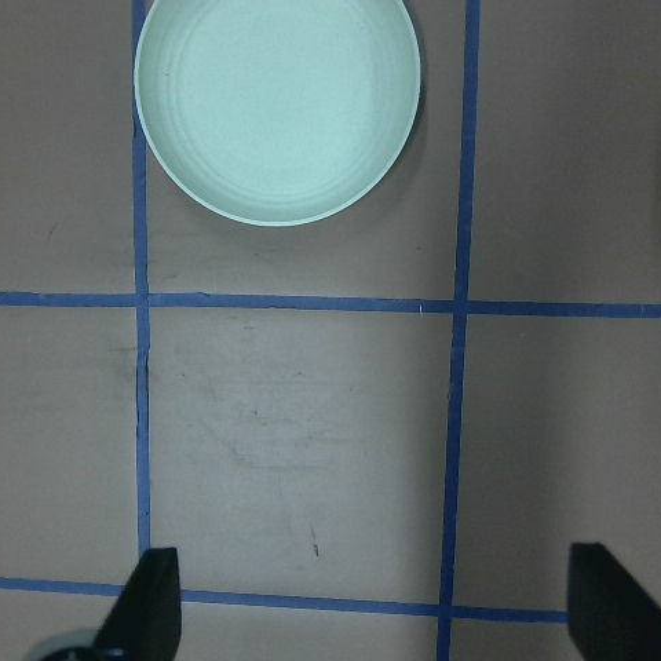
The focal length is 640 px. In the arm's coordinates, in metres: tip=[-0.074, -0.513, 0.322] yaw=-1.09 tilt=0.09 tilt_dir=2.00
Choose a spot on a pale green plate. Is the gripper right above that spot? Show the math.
Pale green plate: at (278, 103)
Spot straight below the gripper: (374, 364)
Error right in the picture ≈ -0.068 m
Error up in the picture ≈ 0.194 m
Picture right, in the arm's axes = (cos(yaw), sin(yaw)) = (cos(-1.09), sin(-1.09)) = (0.462, -0.887)
Picture up, in the arm's axes = (-sin(yaw), cos(yaw)) = (0.887, 0.462)
Move = error right × picture right + error up × picture up = -0.068 × (0.462, -0.887) + 0.194 × (0.887, 0.462) = (0.141, 0.150) m
Target = tip + move = (-0.074, -0.513) + (0.141, 0.150) = (0.067, -0.363) m
Length of the move = √(0.141² + 0.150²) = 0.206 m
Lined up (within 0.02 m)? 0.206 ≥ 0.02, so no
